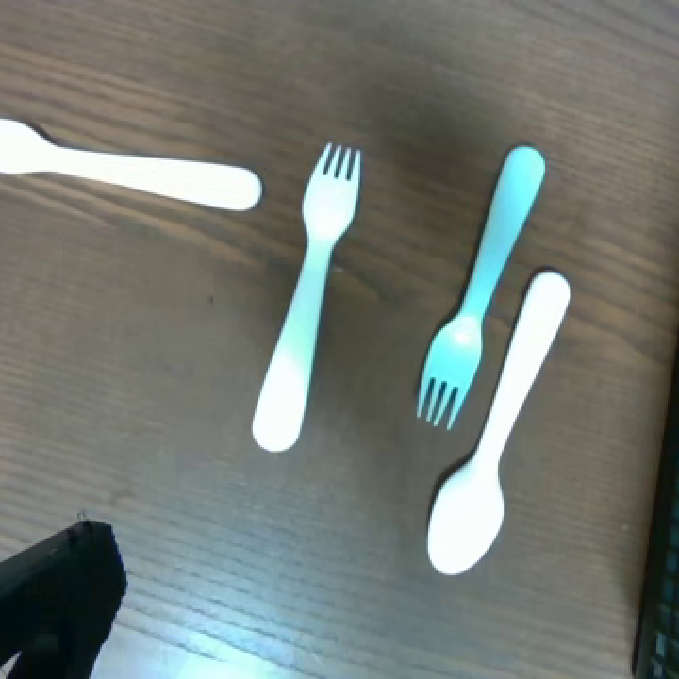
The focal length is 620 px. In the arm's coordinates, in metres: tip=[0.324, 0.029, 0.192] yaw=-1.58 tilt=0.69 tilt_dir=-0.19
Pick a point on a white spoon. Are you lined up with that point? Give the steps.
White spoon: pixel (493, 451)
Going straight down, the gripper lands at: (333, 501)
Gap right in the picture ≈ 0.078 m
Gap up in the picture ≈ 0.025 m
Picture right, in the arm's axes = (cos(yaw), sin(yaw)) = (cos(-1.58), sin(-1.58)) = (-0.009, -1.000)
Picture up, in the arm's axes = (-sin(yaw), cos(yaw)) = (1.000, -0.009)
Move = gap right × picture right + gap up × picture up = 0.078 × (-0.009, -1.000) + 0.025 × (1.000, -0.009) = (0.024, -0.078) m
New position = tip + move = (0.324, 0.029) + (0.024, -0.078) = (0.348, -0.049) m
Length of the move = √(0.024² + (-0.078)²) = 0.082 m
Lined up (within 0.02 m)? 0.082 ≥ 0.02, so no
